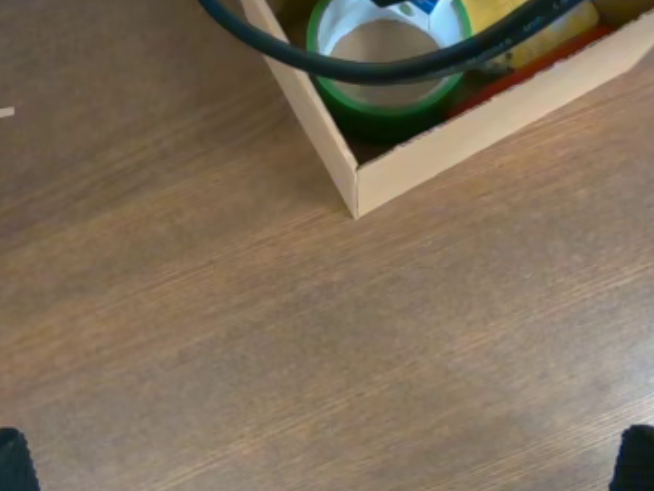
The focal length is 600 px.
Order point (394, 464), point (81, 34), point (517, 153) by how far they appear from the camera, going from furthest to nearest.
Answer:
point (81, 34) > point (517, 153) > point (394, 464)

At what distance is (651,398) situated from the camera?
1.092 feet

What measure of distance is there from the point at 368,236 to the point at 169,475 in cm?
18.0

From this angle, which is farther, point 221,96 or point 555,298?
point 221,96

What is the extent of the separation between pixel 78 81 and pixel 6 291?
0.140 m

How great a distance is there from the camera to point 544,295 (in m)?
0.345

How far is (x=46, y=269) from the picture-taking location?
36.7 cm

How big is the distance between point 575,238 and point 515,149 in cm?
6.3

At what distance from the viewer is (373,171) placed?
28.0 centimetres

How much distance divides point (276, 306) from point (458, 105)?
6.45 inches

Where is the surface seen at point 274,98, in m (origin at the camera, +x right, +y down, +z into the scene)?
(-0.033, -0.092, 0.375)

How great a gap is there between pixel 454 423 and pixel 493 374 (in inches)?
1.41

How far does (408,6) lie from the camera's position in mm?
352

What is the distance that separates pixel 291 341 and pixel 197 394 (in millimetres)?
63

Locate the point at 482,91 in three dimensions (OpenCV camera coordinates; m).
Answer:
(0.094, -0.094, 0.361)

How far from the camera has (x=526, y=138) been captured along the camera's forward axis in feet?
1.182

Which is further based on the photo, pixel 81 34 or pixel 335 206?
pixel 81 34

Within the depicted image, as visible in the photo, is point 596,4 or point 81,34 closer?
point 596,4

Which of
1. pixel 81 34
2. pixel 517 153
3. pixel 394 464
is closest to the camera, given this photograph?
pixel 394 464

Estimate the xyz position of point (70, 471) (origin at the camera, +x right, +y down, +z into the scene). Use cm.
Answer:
(-15.0, 13.2, 34.8)

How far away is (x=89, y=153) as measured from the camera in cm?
37.7

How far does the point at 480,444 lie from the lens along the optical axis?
335 mm

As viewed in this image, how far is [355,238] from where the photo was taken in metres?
0.358
